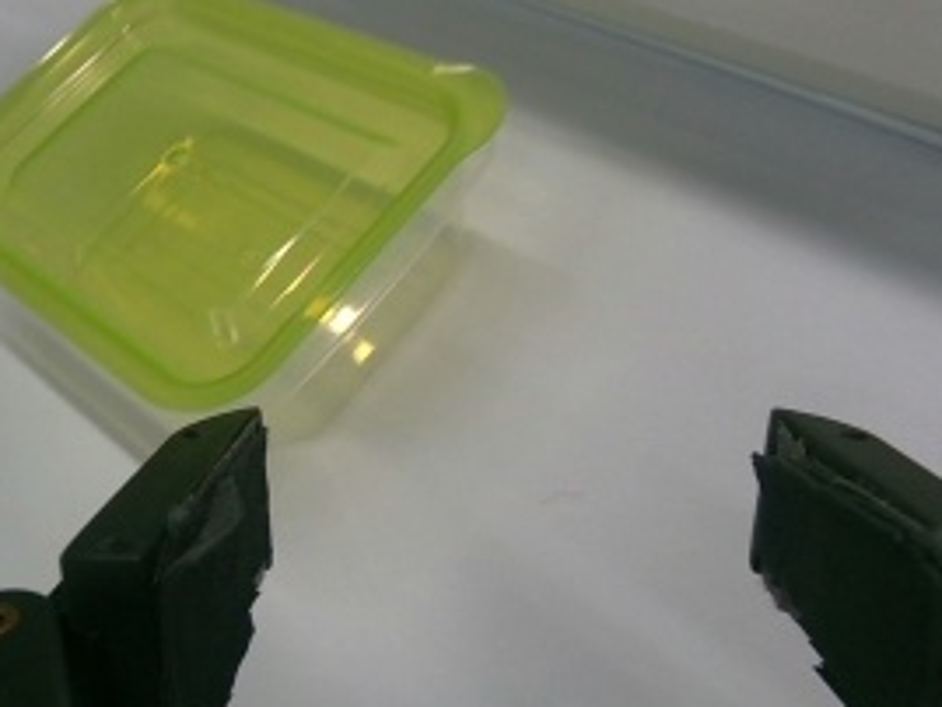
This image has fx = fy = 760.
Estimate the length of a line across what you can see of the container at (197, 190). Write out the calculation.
True size ≈ 13.8 cm
Opposite edges: (53, 49), (396, 331)
Apparent size = √((396 - 53)² + (331 - 49)²) = 444 px
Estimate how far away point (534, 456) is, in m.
0.194
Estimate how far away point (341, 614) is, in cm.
18.7
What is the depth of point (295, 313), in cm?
17.1
